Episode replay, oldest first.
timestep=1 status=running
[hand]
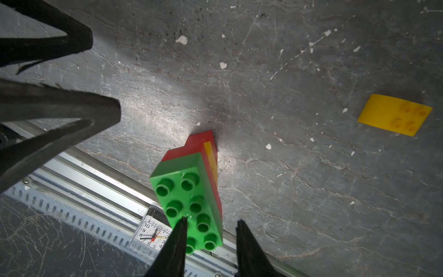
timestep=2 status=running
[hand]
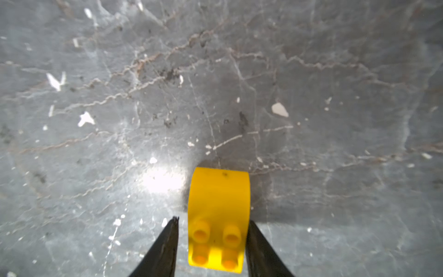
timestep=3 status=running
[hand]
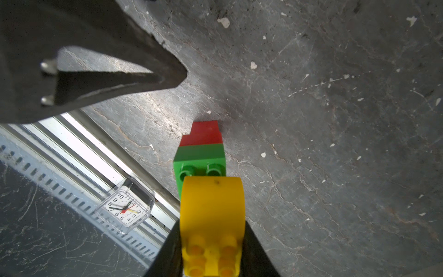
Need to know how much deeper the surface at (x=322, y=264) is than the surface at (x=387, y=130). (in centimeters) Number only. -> 12.0
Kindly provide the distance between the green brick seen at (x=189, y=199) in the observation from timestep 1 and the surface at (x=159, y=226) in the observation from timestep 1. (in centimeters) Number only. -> 17.4
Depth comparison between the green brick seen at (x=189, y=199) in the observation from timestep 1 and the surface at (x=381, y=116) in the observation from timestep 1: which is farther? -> surface at (x=381, y=116) in the observation from timestep 1
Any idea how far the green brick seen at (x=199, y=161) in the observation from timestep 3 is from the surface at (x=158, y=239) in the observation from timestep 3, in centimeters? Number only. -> 26.5
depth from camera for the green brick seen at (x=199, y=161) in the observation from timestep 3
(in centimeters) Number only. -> 9.4
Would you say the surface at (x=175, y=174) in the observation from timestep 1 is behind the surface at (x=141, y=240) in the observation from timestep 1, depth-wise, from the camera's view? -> Nope.
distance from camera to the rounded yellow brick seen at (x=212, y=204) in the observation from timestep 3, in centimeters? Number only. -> 7.8
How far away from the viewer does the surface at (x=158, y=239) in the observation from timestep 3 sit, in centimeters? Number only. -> 28.5
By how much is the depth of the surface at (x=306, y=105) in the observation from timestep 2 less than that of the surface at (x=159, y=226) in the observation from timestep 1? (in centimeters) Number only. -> 16.2
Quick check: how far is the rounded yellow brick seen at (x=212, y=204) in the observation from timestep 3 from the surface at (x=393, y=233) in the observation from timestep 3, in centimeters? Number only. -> 43.3
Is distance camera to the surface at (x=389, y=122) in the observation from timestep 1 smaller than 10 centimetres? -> Nope.
